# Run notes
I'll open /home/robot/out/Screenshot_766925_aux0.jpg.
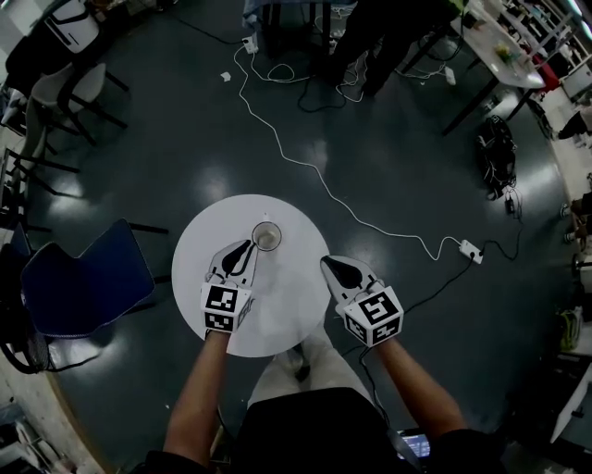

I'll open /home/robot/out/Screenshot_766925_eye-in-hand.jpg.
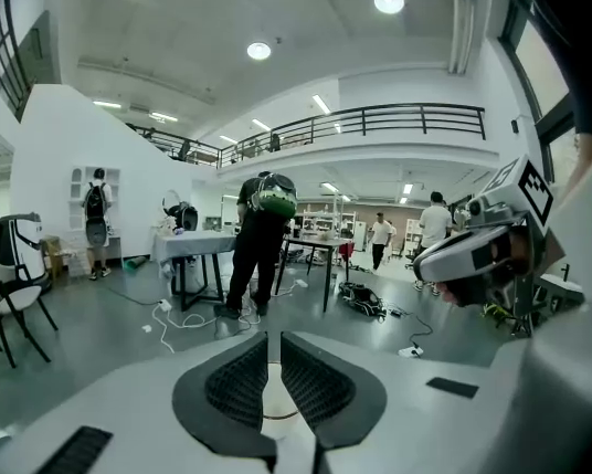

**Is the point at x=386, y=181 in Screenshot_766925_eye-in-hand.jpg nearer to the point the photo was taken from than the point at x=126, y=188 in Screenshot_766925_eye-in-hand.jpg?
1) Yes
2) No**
2)

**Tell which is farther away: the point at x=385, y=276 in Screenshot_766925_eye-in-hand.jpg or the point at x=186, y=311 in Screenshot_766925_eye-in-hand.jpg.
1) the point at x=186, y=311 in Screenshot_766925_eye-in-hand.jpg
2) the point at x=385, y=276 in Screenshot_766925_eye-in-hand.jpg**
2)

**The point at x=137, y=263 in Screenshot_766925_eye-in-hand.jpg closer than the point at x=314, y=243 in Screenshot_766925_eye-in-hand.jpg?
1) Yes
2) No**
2)

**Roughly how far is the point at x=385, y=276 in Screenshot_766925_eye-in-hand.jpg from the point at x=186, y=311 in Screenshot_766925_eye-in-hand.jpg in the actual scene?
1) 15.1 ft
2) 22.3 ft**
1)

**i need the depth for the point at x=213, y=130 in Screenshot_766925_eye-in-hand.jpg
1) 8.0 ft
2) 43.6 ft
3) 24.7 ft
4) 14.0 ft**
3)

